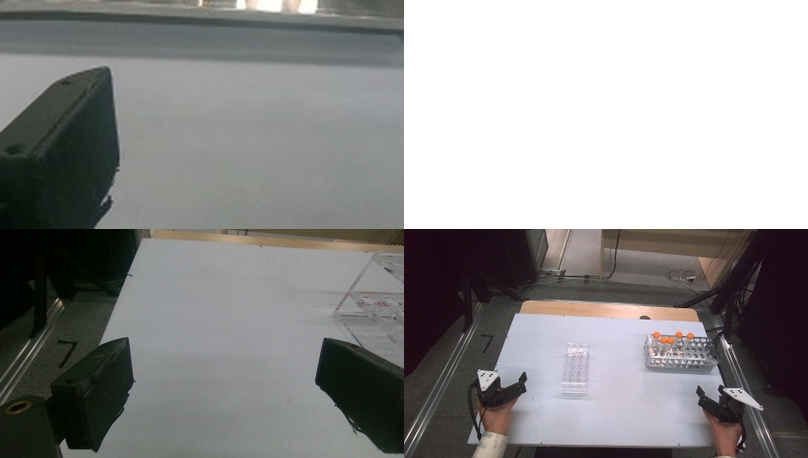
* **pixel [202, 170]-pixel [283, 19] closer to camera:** pixel [202, 170]
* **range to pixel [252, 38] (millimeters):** 206
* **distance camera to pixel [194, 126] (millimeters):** 177
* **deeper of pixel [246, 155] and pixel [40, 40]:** pixel [40, 40]
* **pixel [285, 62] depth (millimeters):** 194
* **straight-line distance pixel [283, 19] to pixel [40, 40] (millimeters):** 114
